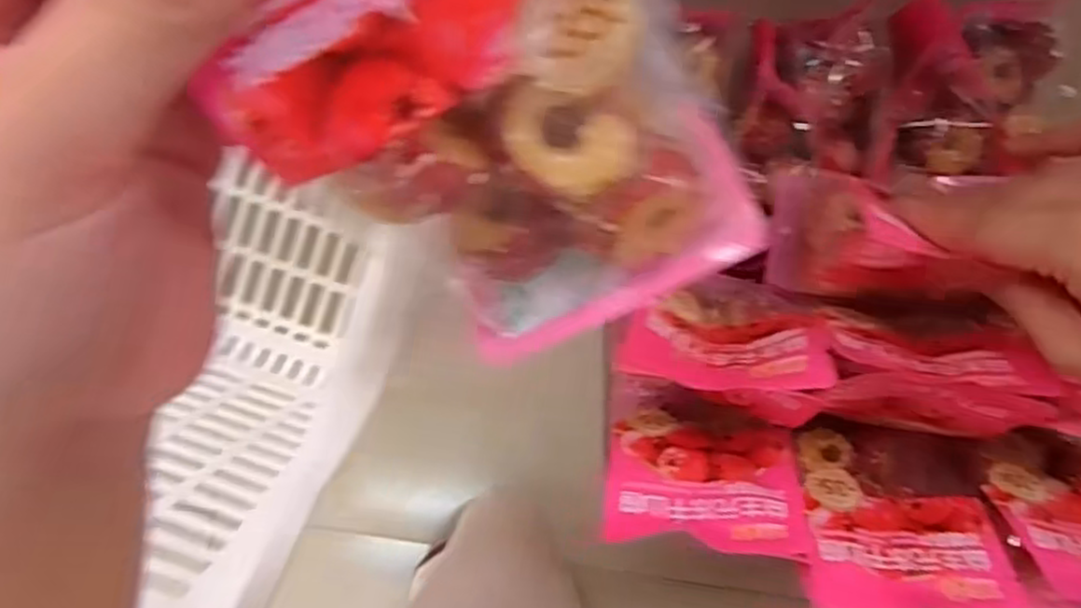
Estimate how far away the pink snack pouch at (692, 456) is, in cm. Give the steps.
Edges: (603, 495), (801, 495)
Real size: about 8.7 cm
Size in the image = 801 - 603 = 198 px
Focal length: about 740 px
Distance from the camera = focal length * real size / size in the image = 740 * 8.7 / 198 = 32.5 cm
